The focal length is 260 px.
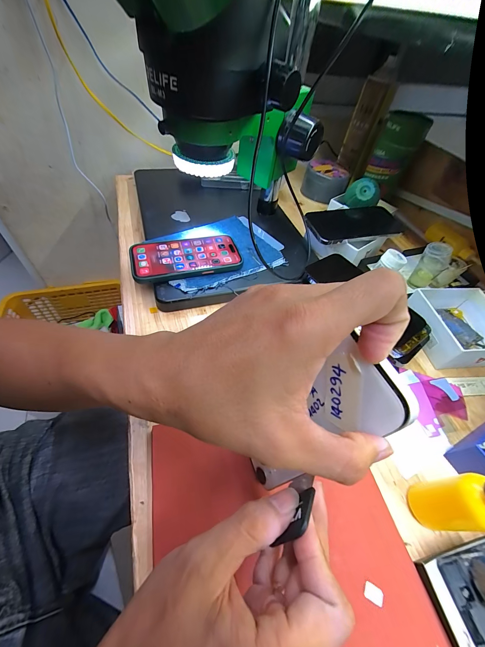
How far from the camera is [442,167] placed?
1.465 feet

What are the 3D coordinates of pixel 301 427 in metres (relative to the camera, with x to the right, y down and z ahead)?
(0.026, 0.045, 0.111)

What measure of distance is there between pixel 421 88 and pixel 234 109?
0.661 metres

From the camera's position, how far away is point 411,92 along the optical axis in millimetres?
605

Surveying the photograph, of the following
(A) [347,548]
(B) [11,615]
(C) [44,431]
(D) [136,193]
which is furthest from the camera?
(D) [136,193]

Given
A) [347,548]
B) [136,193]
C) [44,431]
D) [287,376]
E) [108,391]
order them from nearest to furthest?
1. [287,376]
2. [108,391]
3. [347,548]
4. [44,431]
5. [136,193]

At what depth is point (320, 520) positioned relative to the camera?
162mm

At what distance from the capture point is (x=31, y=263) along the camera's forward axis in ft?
2.336

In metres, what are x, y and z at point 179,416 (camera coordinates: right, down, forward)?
(-0.029, 0.044, 0.121)

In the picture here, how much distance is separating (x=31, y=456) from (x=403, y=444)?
0.439m

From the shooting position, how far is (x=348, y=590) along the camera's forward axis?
19.0 cm

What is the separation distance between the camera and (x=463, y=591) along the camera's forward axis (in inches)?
7.78

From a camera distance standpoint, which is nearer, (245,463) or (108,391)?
(108,391)

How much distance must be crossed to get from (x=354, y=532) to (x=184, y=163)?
1.285 ft

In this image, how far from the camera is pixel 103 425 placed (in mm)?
353

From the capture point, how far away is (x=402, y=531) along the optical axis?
22.2 centimetres

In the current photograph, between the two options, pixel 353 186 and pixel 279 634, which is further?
pixel 353 186

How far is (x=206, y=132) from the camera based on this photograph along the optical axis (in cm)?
25.0

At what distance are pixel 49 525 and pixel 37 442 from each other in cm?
9.9

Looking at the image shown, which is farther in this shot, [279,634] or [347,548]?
[347,548]

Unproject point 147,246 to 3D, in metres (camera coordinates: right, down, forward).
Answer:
(-0.135, -0.109, 0.362)

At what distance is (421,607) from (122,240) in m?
0.530

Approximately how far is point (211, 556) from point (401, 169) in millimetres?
627
